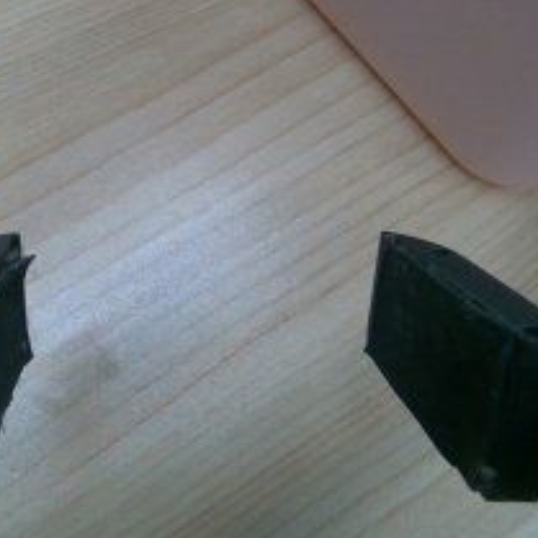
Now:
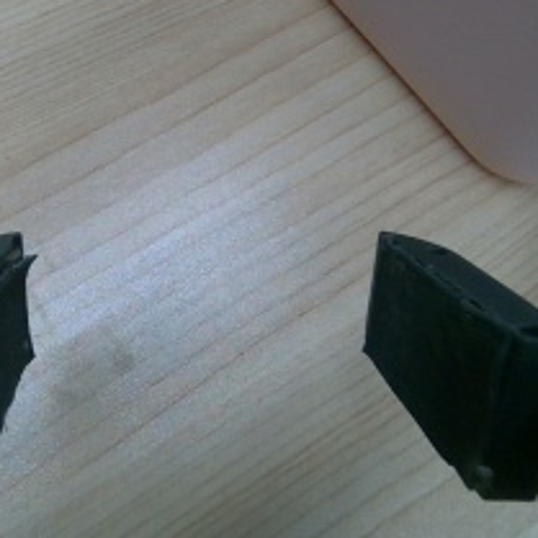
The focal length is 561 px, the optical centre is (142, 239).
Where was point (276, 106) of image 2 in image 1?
[260, 111]
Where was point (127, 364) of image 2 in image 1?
[111, 371]
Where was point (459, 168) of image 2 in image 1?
[442, 172]
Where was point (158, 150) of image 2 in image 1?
[142, 156]
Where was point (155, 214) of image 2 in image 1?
[139, 221]
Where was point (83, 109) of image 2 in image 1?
[67, 115]
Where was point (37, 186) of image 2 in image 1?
[21, 193]
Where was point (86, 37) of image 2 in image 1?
[70, 43]
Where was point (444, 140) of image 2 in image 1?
[427, 143]
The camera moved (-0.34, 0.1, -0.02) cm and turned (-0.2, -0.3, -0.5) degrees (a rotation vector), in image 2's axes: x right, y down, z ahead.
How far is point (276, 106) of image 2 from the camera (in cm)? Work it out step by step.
Match in image 1: (260, 111)
Lens distortion: small
Without the rotation = (260, 111) rotated by (0.2, 0.3, 0.5) degrees = (264, 110)
Shift in x = 264 − 276 = -12 px
Pixels from centre = 264 − 142 = 122 px
Depth = (focal length × move right − pixels from centre × move ahead) ÷ shift = (561 × (-0.34) − 122 × (-0.02)) ÷ (-12) = (-190.74 − (-2.44)) ÷ (-12) = -188.3 ÷ (-12) = 15.7 cm
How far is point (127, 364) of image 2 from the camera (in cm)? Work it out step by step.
Match in image 1: (111, 371)
Lens distortion: small
Without the rotation = (111, 371) rotated by (0.2, 0.3, 0.5) degrees = (113, 369)
Shift in x = 113 − 127 = -14 px
Pixels from centre = 113 − 142 = -29 px
Depth = (focal length × move right − pixels from centre × move ahead) ÷ shift = (561 × (-0.34) − (-29) × (-0.02)) ÷ (-14) = (-190.74 − 0.58) ÷ (-14) = -191.32 ÷ (-14) = 13.7 cm
